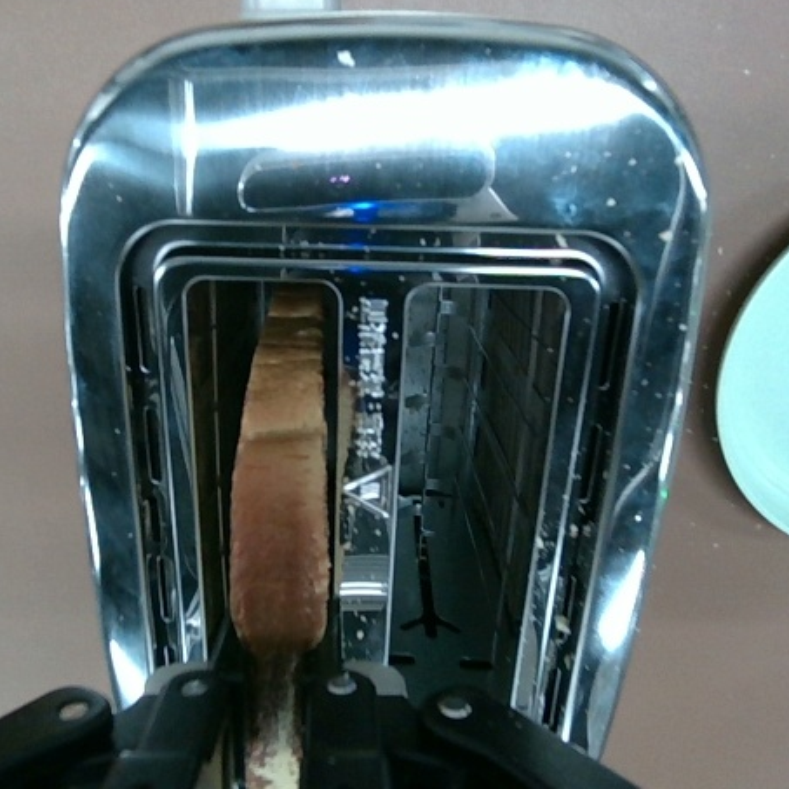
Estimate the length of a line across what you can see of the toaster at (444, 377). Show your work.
Physical size ≈ 15.0 cm
Opposite edges: (68, 338), (683, 402)
Size in pixels = √((683 - 68)² + (402 - 338)²) = 618 px
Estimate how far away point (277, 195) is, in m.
0.146
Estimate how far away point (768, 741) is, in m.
0.417
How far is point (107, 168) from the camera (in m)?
0.147
